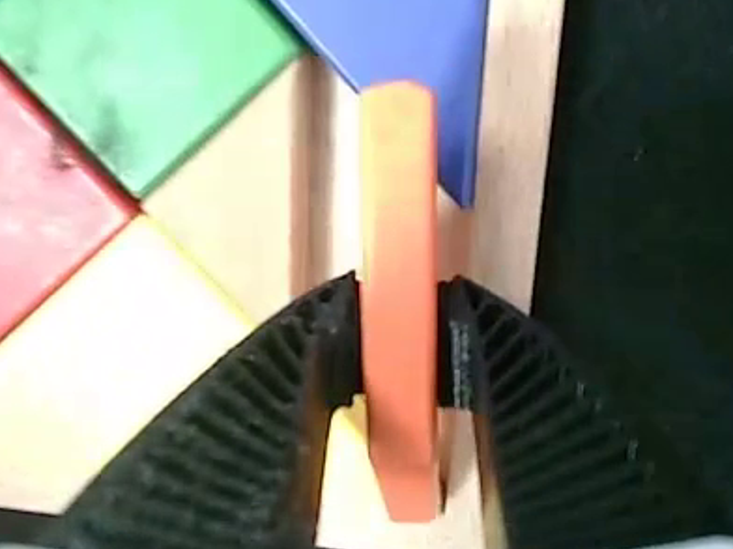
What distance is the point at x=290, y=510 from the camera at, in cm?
About 9 cm
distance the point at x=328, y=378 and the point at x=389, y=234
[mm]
About 21 mm
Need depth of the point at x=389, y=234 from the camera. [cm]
About 11 cm
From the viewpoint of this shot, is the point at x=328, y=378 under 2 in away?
No
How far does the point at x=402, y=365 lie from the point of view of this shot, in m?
About 0.12 m
